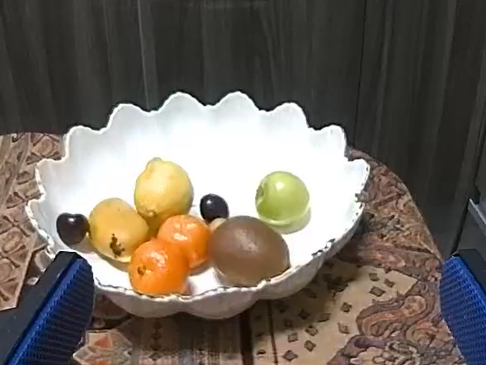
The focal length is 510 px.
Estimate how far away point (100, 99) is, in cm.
91.7
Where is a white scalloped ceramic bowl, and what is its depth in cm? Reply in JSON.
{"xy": [228, 141], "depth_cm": 53.0}
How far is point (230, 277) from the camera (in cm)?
36.5
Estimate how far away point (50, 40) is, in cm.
85.6
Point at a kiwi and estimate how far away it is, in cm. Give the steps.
Position in the image: (247, 249)
Edge pixels: (213, 263), (280, 235)
Span in the image = sqrt((280 - 213)^2 + (263 - 235)^2) = 73 px
Actual span ≈ 5.4 cm
Distance from the camera = focal length * actual span / span in the image = 510 * 5.4 / 73 = 37.7 cm
